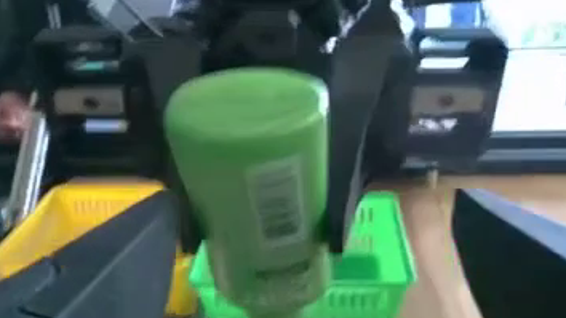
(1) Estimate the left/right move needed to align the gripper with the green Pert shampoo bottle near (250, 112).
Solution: 1.6 cm to the left
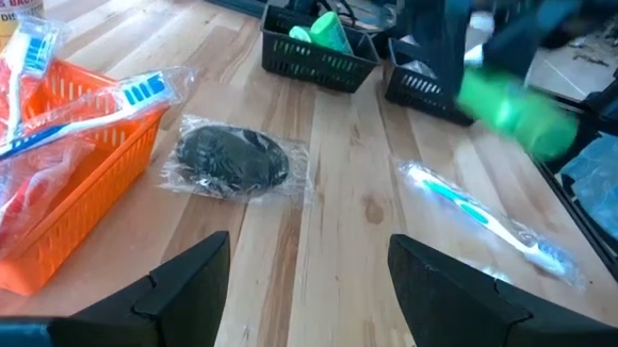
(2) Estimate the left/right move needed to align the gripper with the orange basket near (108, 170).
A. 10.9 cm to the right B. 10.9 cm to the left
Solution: B
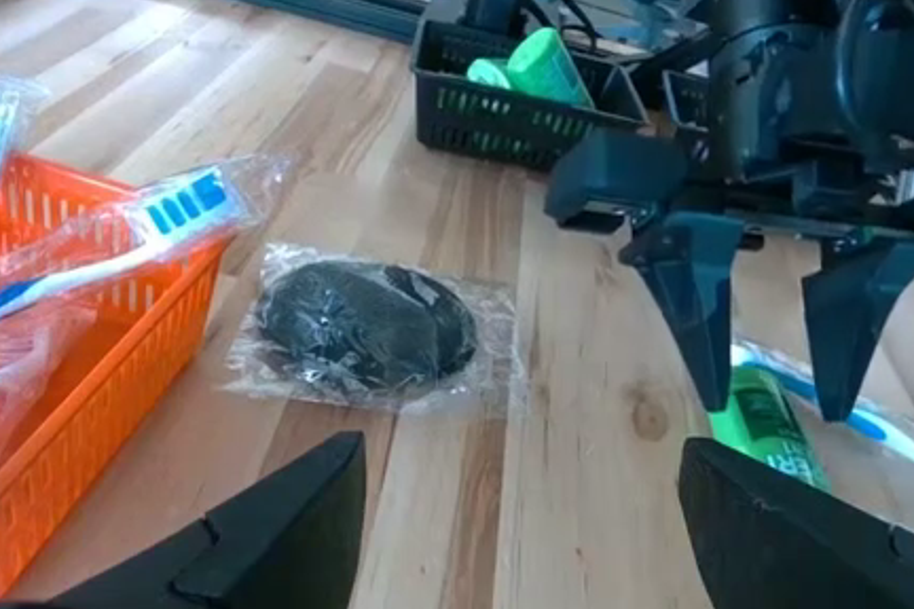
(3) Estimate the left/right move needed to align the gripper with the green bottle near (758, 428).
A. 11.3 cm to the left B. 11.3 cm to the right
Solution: B
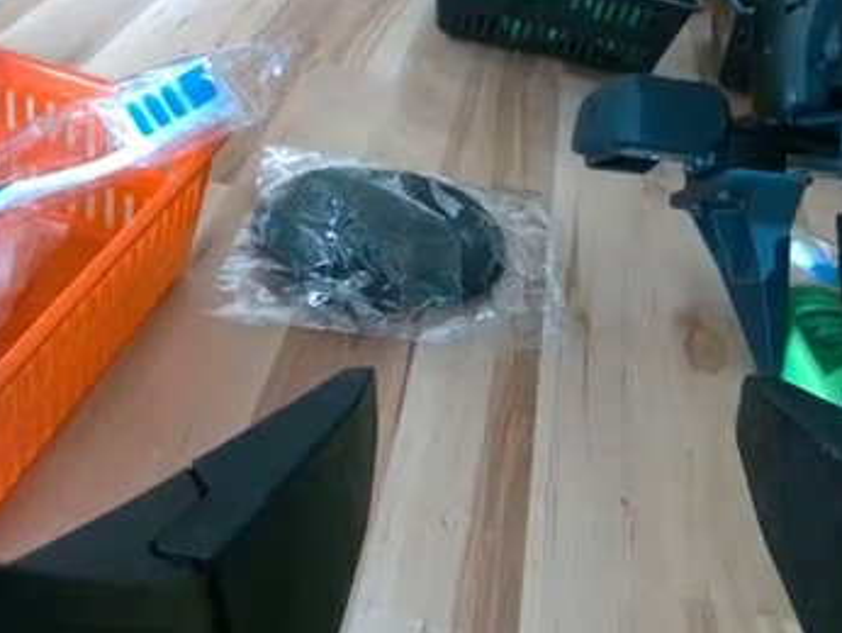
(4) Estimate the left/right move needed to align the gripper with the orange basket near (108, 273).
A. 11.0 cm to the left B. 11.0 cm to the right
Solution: A
